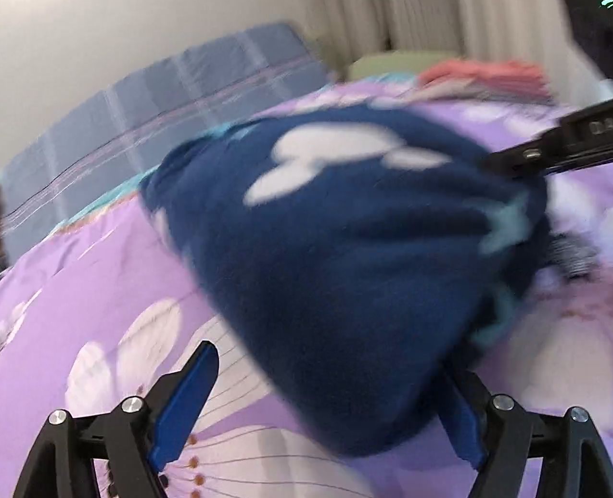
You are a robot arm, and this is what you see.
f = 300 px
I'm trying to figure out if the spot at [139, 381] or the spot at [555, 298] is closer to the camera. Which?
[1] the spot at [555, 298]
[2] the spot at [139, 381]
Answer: 1
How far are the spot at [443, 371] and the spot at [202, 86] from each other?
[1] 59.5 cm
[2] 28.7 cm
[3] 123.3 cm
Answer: 3
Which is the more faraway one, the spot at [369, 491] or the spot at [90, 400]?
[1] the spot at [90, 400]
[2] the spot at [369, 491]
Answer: 1
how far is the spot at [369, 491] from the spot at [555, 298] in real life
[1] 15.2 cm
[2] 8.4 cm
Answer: 1
